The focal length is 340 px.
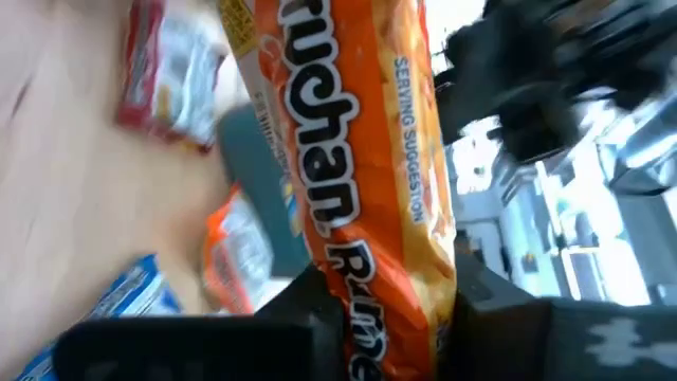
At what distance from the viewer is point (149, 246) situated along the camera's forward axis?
0.290 meters

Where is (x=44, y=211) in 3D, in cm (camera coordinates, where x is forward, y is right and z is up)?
(21.0, -18.1, -1.4)

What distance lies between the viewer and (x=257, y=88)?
0.236 ft

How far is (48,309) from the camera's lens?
203 millimetres

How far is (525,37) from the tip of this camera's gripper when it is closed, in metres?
0.166

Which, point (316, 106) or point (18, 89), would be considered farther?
point (18, 89)

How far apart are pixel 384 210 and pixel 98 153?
0.269 meters

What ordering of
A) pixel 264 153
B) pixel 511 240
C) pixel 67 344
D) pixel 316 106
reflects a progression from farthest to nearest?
1. pixel 511 240
2. pixel 264 153
3. pixel 316 106
4. pixel 67 344

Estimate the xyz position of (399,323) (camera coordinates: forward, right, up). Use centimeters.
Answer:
(6.2, 1.1, -2.4)

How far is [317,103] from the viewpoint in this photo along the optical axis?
0.060 m

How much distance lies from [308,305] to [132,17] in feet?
1.114

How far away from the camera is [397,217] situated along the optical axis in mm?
62

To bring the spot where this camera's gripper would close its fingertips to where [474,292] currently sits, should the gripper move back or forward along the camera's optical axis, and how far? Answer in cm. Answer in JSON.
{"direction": "back", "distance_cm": 4.4}

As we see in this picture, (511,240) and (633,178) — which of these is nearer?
(633,178)

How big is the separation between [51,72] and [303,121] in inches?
10.06

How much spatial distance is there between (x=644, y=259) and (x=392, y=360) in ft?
11.324

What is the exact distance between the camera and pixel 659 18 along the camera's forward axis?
0.175 meters

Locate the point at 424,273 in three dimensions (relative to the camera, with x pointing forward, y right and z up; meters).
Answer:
(0.063, 0.016, -0.016)

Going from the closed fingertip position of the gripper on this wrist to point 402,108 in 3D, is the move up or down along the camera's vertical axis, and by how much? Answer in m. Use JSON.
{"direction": "up", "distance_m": 0.032}

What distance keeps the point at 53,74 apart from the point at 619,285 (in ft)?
12.507

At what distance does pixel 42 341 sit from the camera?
0.198 metres

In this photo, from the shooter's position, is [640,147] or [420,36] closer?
[420,36]

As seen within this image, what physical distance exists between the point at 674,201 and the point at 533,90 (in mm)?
3510

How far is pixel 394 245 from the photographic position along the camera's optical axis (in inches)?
2.44

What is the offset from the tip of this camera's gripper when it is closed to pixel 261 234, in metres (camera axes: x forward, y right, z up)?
(0.283, -0.098, -0.034)

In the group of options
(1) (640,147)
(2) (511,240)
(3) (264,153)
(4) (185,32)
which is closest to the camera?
(4) (185,32)

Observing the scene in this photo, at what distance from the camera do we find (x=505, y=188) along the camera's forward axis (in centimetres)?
385.7
